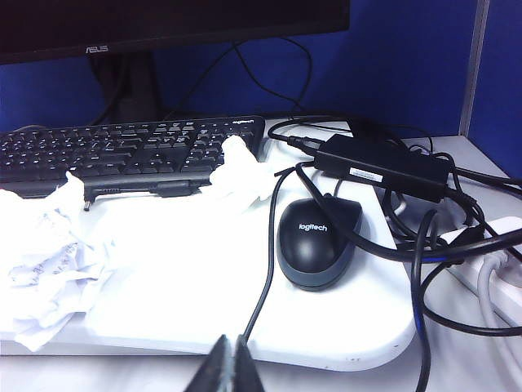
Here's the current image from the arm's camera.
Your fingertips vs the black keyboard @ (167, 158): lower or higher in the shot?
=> The fingertips are lower in the shot.
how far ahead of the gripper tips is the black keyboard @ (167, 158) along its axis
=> The black keyboard @ (167, 158) is 33.1cm ahead.
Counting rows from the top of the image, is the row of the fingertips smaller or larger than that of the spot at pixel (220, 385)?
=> The row number is smaller for the fingertips.
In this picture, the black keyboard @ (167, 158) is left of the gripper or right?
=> I'm going with left.
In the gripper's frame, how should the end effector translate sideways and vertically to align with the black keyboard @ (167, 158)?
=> Shift 11.4cm to the left and 11.1cm down.
